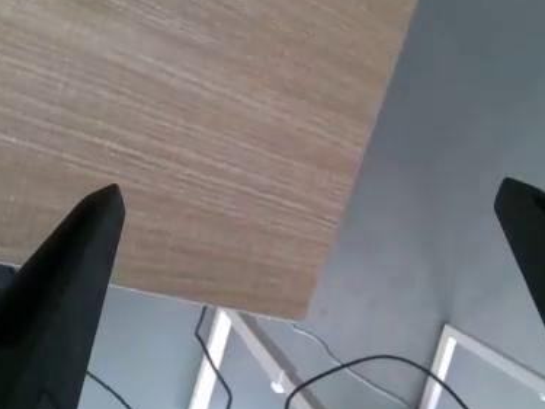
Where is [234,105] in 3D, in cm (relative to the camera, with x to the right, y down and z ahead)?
(-2.3, -5.9, 28.3)

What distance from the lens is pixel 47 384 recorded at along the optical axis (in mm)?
77

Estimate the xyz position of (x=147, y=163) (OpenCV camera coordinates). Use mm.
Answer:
(-71, -23, 270)

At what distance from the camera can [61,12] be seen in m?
0.241

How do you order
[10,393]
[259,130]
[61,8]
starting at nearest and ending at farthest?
1. [10,393]
2. [61,8]
3. [259,130]

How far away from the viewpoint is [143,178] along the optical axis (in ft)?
0.886

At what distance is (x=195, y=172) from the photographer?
28.1cm

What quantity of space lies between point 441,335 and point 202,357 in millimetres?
761

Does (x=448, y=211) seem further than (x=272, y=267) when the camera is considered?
Yes

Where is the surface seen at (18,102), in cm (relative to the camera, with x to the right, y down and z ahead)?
(-13.0, -5.2, 24.0)

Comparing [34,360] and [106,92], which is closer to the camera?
[34,360]

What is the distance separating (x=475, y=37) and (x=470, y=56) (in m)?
0.051

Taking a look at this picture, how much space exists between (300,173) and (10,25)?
0.178 metres

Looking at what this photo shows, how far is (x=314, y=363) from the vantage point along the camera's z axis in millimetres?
1250

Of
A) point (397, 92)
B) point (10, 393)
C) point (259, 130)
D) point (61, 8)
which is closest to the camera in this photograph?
point (10, 393)

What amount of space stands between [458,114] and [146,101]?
121.8 cm

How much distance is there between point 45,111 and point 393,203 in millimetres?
1124

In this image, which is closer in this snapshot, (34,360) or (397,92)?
(34,360)

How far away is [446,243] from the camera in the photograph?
1378 millimetres

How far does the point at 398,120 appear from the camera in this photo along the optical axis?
124.3cm

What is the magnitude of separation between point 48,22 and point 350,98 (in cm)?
18.0

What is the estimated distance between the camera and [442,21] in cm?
124.3

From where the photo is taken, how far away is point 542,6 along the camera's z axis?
1361mm
